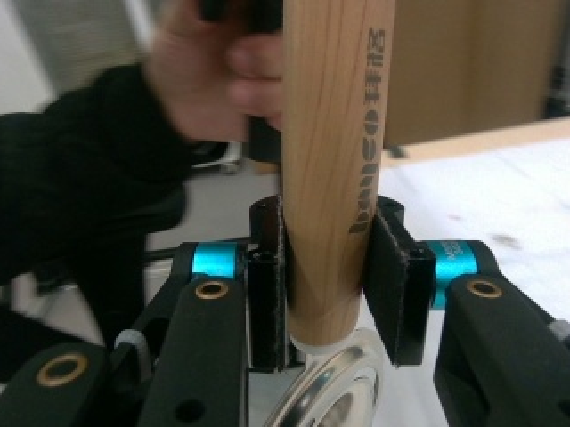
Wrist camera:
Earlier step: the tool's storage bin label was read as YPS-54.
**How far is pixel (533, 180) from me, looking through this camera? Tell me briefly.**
0.417 m from the camera.

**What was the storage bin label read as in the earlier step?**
The storage bin label was read as YPS-54.

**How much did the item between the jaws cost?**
The photo doesn't show a price, so I can't tell how much it cost.

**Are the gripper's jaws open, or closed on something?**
The jaws are closed around a wooden cylinder, with one pad on each side of it.

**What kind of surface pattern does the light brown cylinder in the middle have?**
It has a wood grain pattern with thin lines running along its length.

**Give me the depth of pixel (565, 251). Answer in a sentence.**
The depth is 0.316 m.

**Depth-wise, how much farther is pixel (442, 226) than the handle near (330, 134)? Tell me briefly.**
Around 0.289 m deeper.

